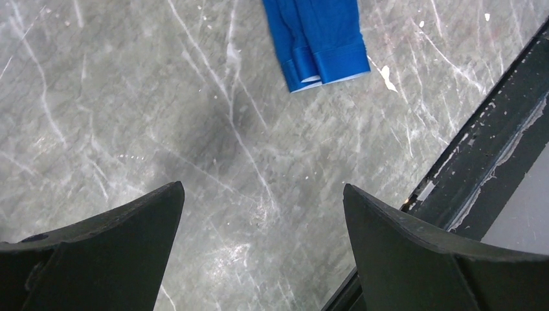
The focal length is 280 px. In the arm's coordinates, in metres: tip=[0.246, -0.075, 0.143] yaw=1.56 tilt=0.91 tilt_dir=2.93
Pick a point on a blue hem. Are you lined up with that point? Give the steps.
Blue hem: pixel (342, 61)
Spot straight below the gripper: (233, 174)
Offset right in the image ≈ 0.099 m
Offset up in the image ≈ 0.110 m
Image right, in the arm's axes = (cos(yaw), sin(yaw)) = (cos(1.56), sin(1.56)) = (0.011, 1.000)
Image up, in the arm's axes = (-sin(yaw), cos(yaw)) = (-1.000, 0.011)
Move = offset right × image right + offset up × image up = 0.099 × (0.011, 1.000) + 0.110 × (-1.000, 0.011) = (-0.109, 0.100) m
New position = tip + move = (0.246, -0.075) + (-0.109, 0.100) = (0.137, 0.025) m
Distance to move = √((-0.109)² + 0.100²) = 0.148 m
Lined up (within 0.02 m)? 0.148 ≥ 0.02, so no
